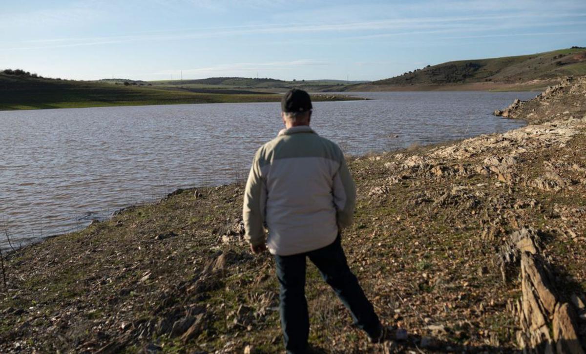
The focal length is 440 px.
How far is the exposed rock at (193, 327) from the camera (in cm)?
512.5
